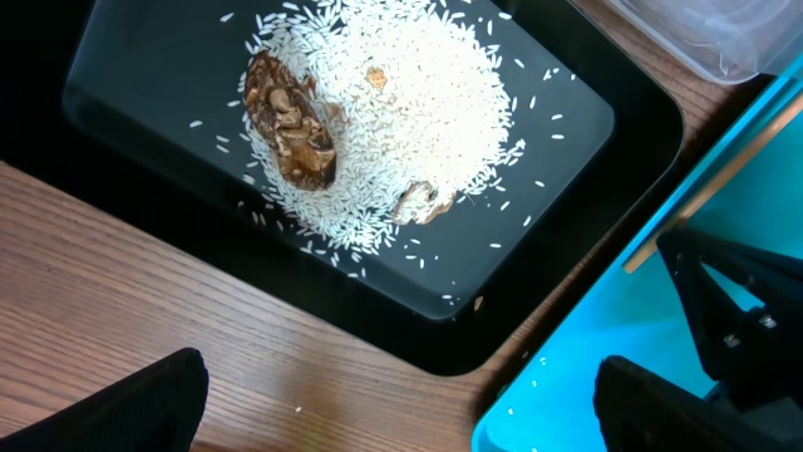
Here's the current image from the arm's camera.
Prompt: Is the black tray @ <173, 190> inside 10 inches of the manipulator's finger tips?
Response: Yes

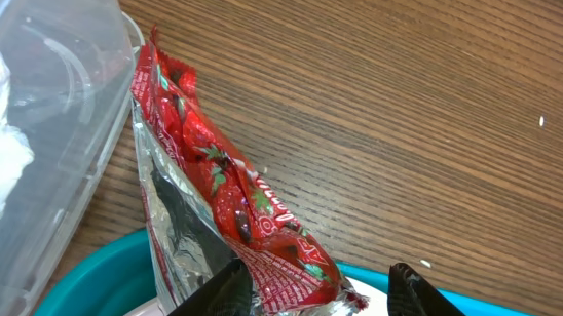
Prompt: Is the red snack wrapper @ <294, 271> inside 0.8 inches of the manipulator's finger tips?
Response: Yes

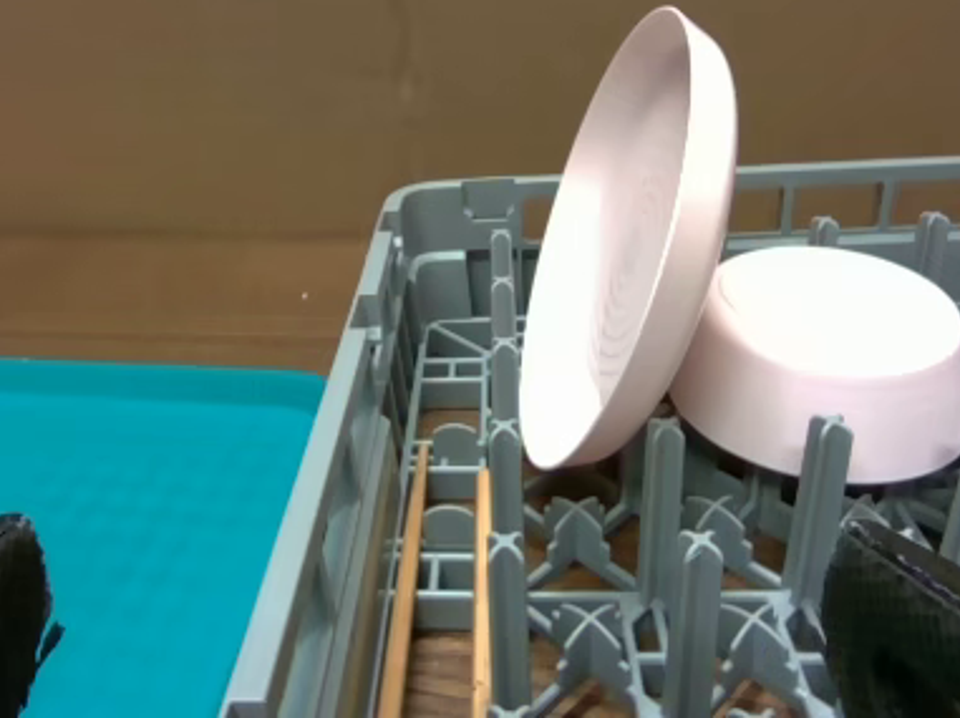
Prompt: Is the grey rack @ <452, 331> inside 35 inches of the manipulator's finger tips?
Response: Yes

